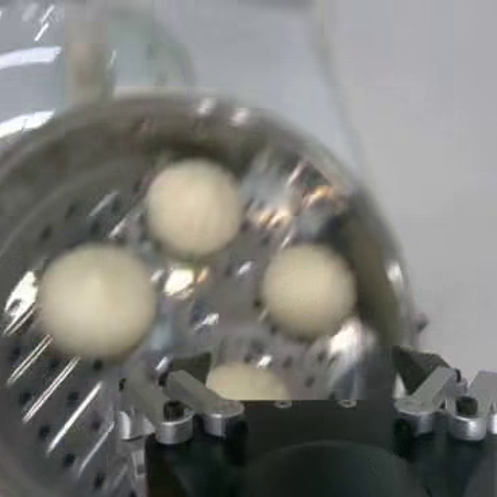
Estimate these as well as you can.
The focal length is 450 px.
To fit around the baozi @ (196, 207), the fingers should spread 7.3 cm.
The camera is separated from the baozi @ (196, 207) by 32.6 cm.
